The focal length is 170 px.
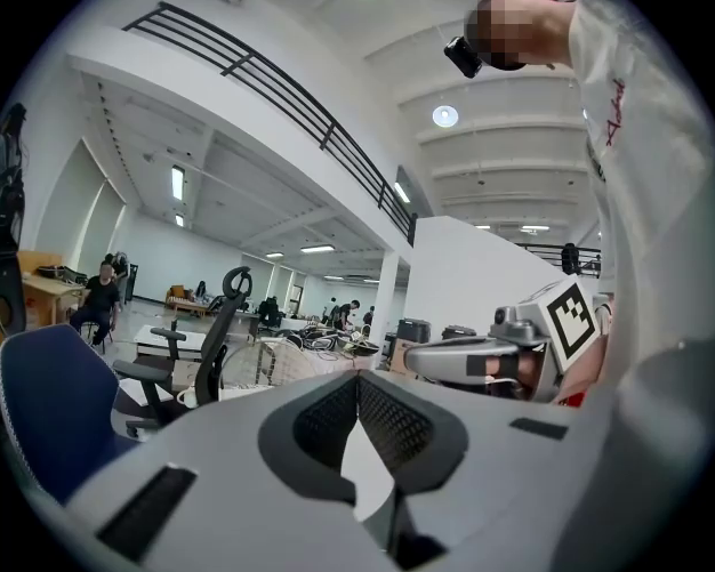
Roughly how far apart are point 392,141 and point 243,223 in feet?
13.96

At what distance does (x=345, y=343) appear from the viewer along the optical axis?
56.33 inches

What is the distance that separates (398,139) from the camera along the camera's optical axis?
142.35 inches

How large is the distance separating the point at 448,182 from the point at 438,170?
633 mm

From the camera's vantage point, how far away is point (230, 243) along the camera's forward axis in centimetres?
511.5

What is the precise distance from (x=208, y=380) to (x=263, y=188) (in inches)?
113.41

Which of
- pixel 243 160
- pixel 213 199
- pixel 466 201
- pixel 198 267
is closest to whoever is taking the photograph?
pixel 243 160

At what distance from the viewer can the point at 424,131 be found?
4104mm

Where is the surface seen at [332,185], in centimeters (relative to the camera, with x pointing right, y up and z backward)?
(-31.3, 128.6, -201.3)

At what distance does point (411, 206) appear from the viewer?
5813 mm

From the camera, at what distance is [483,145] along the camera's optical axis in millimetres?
3549

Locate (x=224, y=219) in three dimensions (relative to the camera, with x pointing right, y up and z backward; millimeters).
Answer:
(-3485, 1746, -3713)

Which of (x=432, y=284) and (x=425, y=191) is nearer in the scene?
(x=432, y=284)

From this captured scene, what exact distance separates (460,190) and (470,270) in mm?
4224

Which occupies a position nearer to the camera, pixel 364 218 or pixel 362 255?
pixel 364 218

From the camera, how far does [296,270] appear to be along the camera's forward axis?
629.7 cm

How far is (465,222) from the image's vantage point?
708.1 cm

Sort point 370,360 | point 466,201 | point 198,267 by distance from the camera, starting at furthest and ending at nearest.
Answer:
point 466,201 → point 198,267 → point 370,360

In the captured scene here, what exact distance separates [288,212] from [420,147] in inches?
186.64

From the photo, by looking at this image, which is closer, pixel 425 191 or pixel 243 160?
pixel 243 160

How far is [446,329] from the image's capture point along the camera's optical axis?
274.5cm

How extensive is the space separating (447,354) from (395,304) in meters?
6.18

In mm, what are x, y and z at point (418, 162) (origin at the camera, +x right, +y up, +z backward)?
(1895, 3847, -4543)
